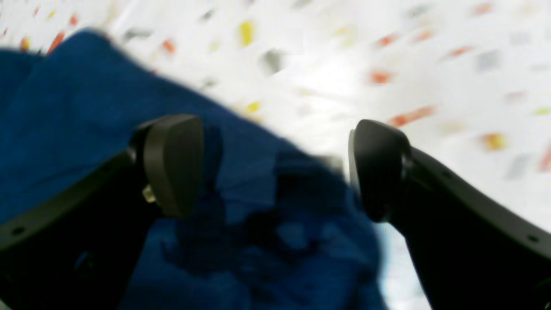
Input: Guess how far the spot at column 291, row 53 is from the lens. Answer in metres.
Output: About 0.133 m.
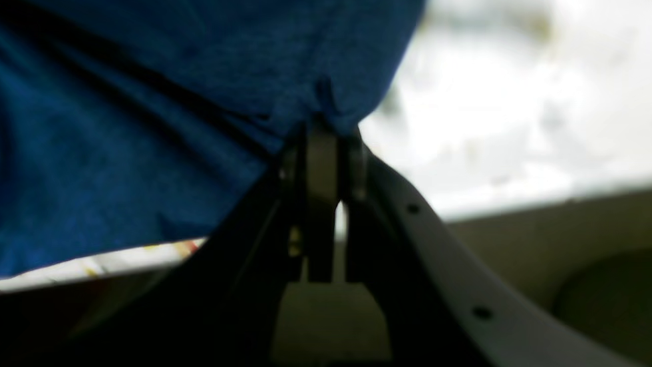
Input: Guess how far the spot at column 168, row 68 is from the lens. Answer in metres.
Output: About 0.144 m.
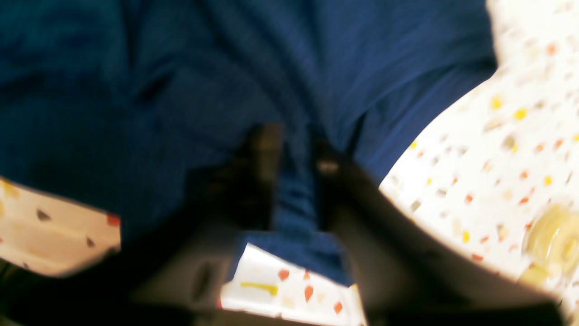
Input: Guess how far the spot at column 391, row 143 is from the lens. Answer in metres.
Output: About 0.175 m.
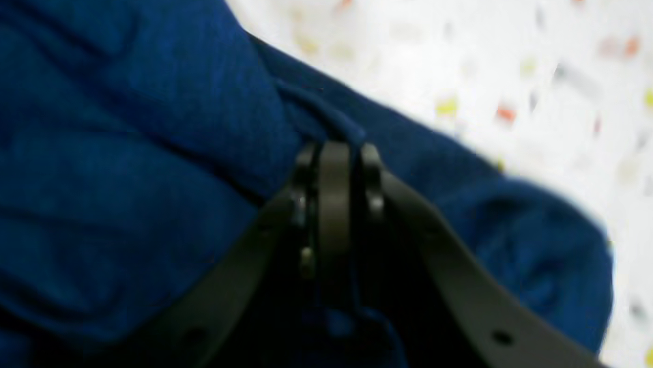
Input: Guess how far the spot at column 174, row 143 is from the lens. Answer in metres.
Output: About 0.127 m.
